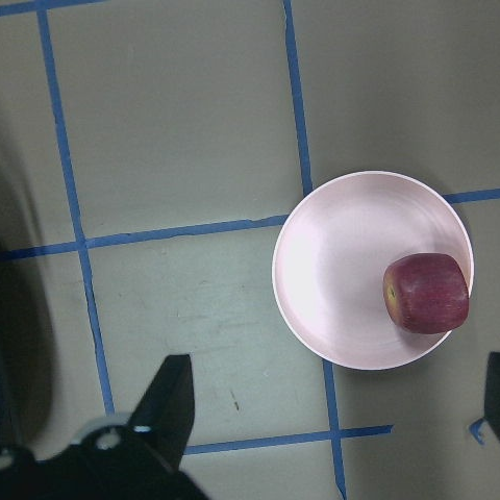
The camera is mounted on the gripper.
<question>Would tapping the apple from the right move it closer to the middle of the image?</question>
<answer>Yes</answer>
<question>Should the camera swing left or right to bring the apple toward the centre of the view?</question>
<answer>Right</answer>
